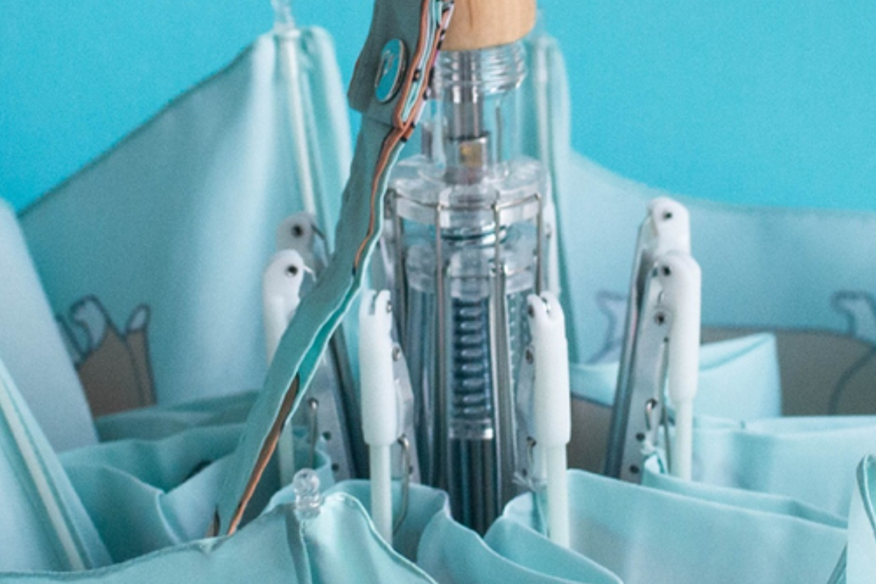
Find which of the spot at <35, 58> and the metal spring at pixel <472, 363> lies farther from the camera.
the spot at <35, 58>
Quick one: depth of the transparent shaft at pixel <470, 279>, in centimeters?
47.3 cm
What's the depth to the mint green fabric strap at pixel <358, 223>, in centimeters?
43.4 cm
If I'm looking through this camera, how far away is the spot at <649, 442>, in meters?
0.485 m
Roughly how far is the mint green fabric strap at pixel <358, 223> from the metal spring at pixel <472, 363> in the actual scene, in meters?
0.061 m
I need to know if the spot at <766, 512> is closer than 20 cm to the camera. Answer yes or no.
no
